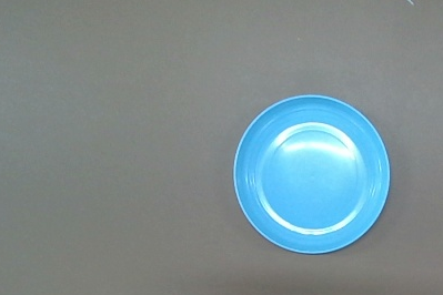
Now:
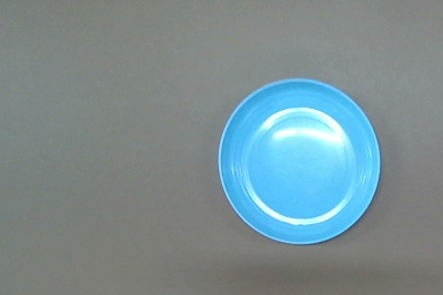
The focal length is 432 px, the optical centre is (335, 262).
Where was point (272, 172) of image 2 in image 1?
[285, 183]
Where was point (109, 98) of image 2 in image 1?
[129, 107]
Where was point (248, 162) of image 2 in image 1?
[261, 173]
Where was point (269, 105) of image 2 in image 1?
[284, 119]
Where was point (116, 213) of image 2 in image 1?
[130, 219]
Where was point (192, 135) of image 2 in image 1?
[208, 146]
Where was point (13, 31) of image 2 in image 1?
[40, 42]
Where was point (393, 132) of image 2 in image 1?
[403, 148]
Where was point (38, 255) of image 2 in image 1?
[51, 258]
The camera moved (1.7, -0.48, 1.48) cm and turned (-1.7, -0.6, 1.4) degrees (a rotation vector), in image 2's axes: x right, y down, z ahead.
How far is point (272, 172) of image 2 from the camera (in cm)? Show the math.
Match in image 1: (285, 183)
Lens distortion: small
Without the rotation = (285, 183) rotated by (1.7, 0.6, -1.4) degrees = (287, 171)
Parallax in x = 287 - 272 = 15 px
Pixels from centre = 287 - 335 = -48 px
Depth = (focal length · move right - pixels from centre · move ahead) / parallax = (432 · 1.7 - (-48) · 1.48) / 15 = (734.4 - (-71.04)) / 15 = 805.44 / 15 = 53.7 cm
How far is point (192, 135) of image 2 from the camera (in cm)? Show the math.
Match in image 1: (208, 146)
Lens distortion: small
Without the rotation = (208, 146) rotated by (1.7, 0.6, -1.4) degrees = (209, 136)
Parallax in x = 209 - 192 = 17 px
Pixels from centre = 209 - 335 = -126 px
Depth = (focal length · move right - pixels from centre · move ahead) / parallax = (432 · 1.7 - (-126) · 1.48) / 17 = (734.4 - (-186.48)) / 17 = 920.88 / 17 = 54.2 cm
